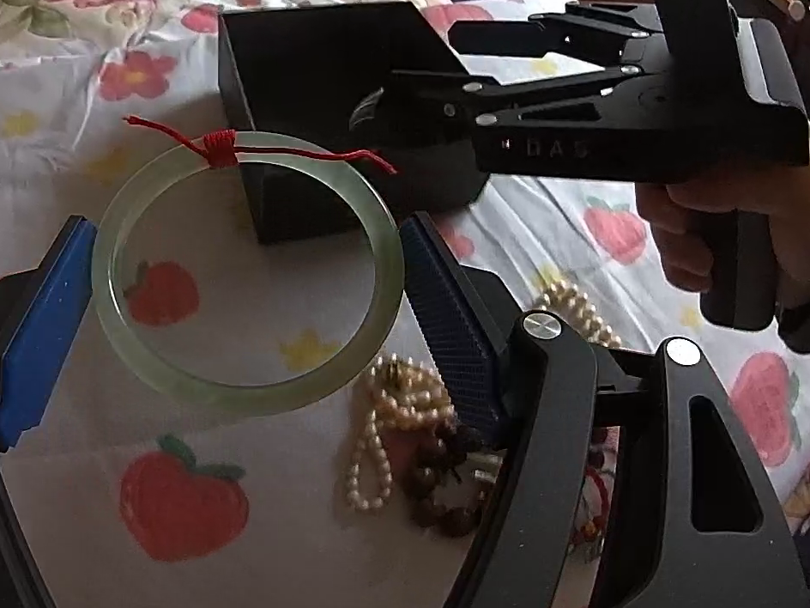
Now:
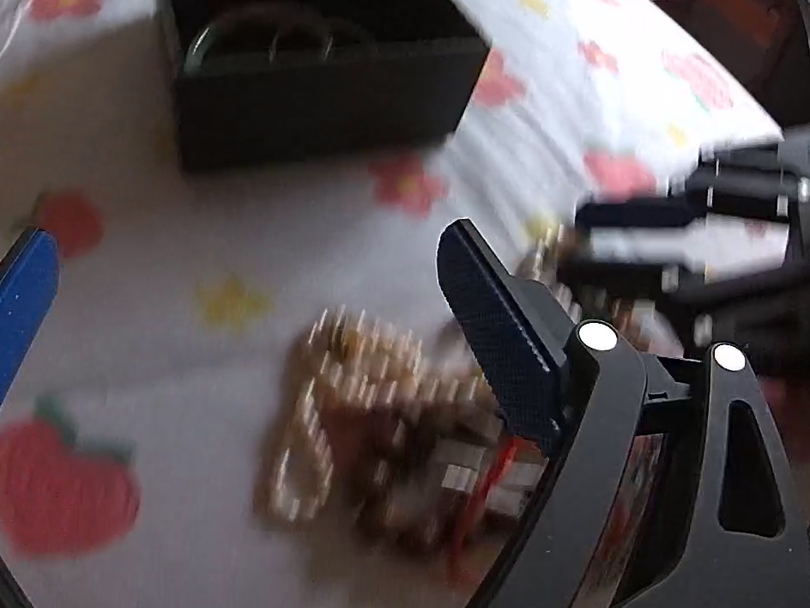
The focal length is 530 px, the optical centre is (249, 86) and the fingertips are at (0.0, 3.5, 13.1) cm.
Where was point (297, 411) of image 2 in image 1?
[364, 432]
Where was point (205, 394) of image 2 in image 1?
[293, 424]
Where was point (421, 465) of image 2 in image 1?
[457, 467]
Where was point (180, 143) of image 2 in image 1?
[255, 216]
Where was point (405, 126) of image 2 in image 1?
[439, 195]
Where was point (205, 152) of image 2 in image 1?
[276, 224]
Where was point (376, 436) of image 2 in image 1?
[423, 447]
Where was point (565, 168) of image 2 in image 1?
[570, 223]
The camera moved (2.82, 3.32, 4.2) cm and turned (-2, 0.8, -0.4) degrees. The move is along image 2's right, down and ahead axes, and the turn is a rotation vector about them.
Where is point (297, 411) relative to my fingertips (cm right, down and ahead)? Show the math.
Match in image 1: (364, 432)
Lens distortion: too large to triangulate
Depth ≈ 13.9 cm
Right of the camera ≈ 1.5 cm
Down from the camera ≈ 9.9 cm
Offset = (right, down, depth) − fingertips = (1.5, 9.9, 13.9) − (0.0, 3.5, 13.1) = (1.5, 6.4, 0.8) cm
If I closed now, would that point be between the fingertips? no
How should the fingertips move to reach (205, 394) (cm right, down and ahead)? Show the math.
Match in image 1: (293, 424)
Lens distortion: too large to triangulate
Depth ≈ 14.5 cm
Right of the camera ≈ -1.4 cm
Down from the camera ≈ 9.6 cm
Offset = (right, down, depth) − fingertips = (-1.4, 9.6, 14.5) − (0.0, 3.5, 13.1) = (-1.4, 6.1, 1.4) cm
If I closed now, would that point be between the fingertips? no
